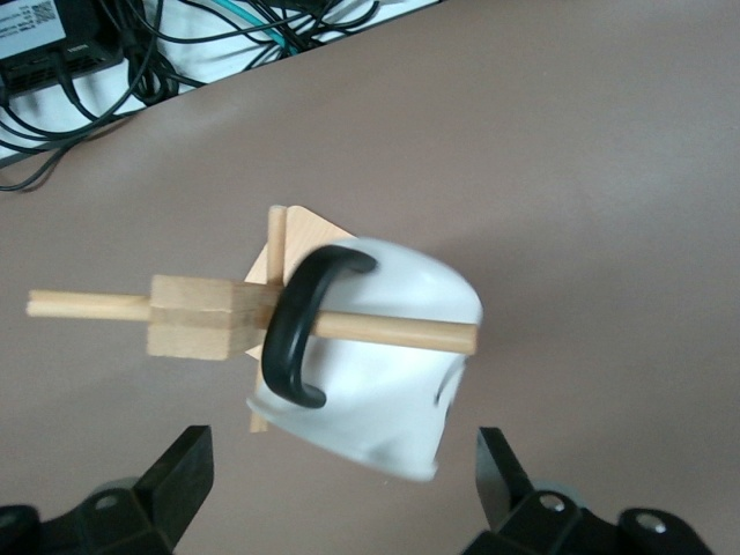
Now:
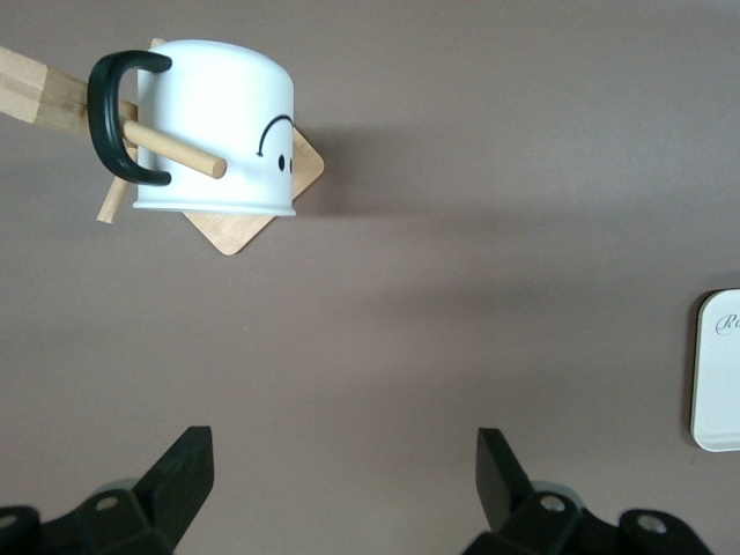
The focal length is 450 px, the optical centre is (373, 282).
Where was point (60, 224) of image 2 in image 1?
[158, 429]
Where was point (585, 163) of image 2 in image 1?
[690, 186]
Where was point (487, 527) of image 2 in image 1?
on the gripper
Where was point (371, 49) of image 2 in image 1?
[429, 149]
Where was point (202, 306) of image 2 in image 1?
[331, 474]
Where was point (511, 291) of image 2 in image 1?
[666, 348]
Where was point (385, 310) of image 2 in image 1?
[534, 414]
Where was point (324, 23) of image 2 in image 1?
[375, 141]
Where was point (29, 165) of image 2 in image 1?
[116, 376]
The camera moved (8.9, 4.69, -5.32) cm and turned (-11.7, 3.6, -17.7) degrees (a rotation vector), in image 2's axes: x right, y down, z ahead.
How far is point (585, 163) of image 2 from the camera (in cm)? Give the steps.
In image 1: (690, 186)
Lens distortion: small
Without the rotation = (690, 186) rotated by (11.7, -3.6, 17.7) degrees = (690, 192)
Shift in x = 690 - 585 = 105 px
Pixels from centre = 690 - 373 = 317 px
Depth = (focal length * move right - pixels from centre * move ahead) / shift = (450 * 8.9 - 317 * (-5.32)) / 105 = (4005 - (-1686.44)) / 105 = 5691.44 / 105 = 54.2 cm
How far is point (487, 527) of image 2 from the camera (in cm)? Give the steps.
In image 1: it moves with the camera, so can't triangulate
Estimated depth ≈ 60.9 cm
